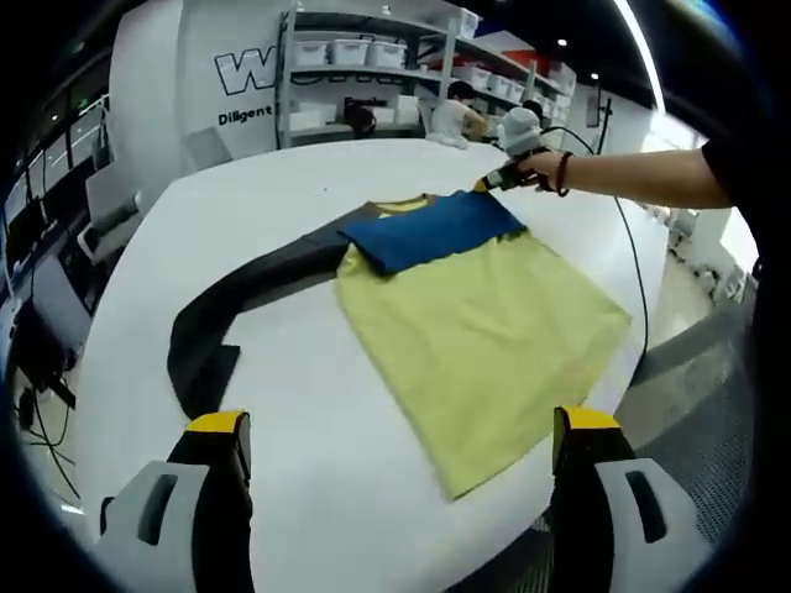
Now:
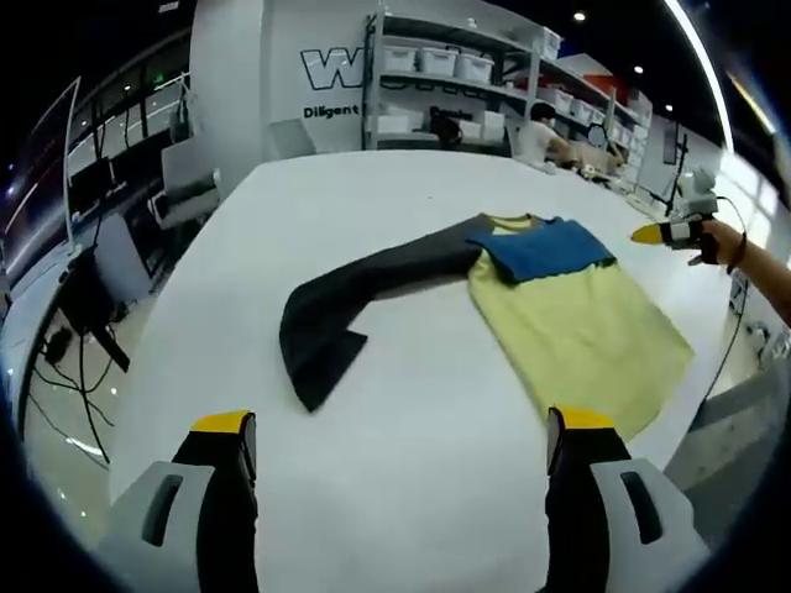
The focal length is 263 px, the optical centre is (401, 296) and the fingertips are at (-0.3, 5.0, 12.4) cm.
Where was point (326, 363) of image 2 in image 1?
[210, 381]
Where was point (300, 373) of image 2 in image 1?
[191, 394]
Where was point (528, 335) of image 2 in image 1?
[401, 331]
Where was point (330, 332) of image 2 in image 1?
[208, 349]
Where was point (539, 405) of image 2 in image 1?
[407, 409]
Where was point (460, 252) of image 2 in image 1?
[331, 247]
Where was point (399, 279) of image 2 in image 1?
[265, 286]
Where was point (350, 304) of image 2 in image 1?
[222, 317]
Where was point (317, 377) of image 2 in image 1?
[206, 395]
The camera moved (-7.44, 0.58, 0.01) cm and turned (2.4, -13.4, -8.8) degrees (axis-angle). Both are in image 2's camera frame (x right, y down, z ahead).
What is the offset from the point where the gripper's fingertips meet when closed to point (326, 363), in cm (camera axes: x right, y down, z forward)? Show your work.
Same point in image 1: (210, 381)
Lens distortion: too large to triangulate
Depth ≈ 20.6 cm
Right of the camera ≈ -6.1 cm
Down from the camera ≈ 5.6 cm
From the fingertips = (right, down, depth) - fingertips = (-6.1, 5.6, 20.6) - (-0.3, 5.0, 12.4) = (-5.8, 0.6, 8.2) cm
Between the fingers? no
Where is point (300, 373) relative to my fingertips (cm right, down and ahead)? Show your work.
Same point in image 1: (191, 394)
Lens distortion: too large to triangulate
Depth ≈ 18.6 cm
Right of the camera ≈ -7.7 cm
Down from the camera ≈ 5.9 cm
From the fingertips = (right, down, depth) - fingertips = (-7.7, 5.9, 18.6) - (-0.3, 5.0, 12.4) = (-7.4, 0.9, 6.2) cm
Between the fingers? no
